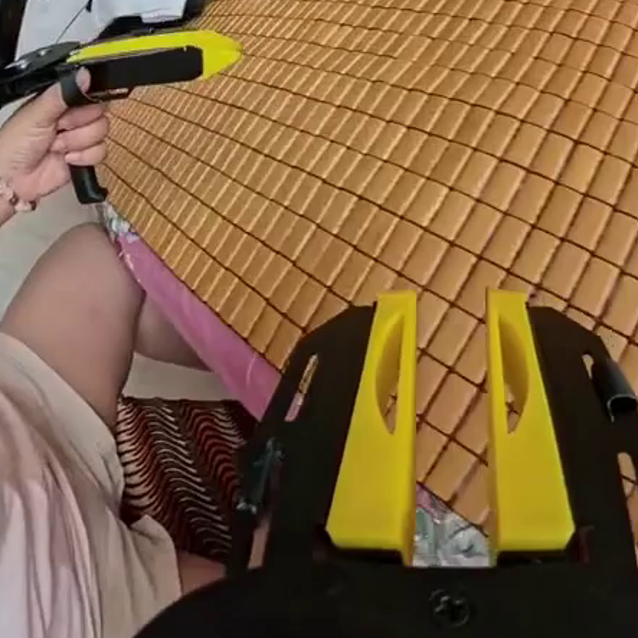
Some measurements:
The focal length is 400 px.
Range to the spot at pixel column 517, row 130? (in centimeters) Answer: 26.8 cm
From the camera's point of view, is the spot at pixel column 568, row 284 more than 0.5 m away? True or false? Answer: False
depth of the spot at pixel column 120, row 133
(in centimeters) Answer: 62.5 cm
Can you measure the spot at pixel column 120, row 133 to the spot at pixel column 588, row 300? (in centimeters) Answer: 72.2 cm
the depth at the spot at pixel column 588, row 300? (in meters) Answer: 0.219 m
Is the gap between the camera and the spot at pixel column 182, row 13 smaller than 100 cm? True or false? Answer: True
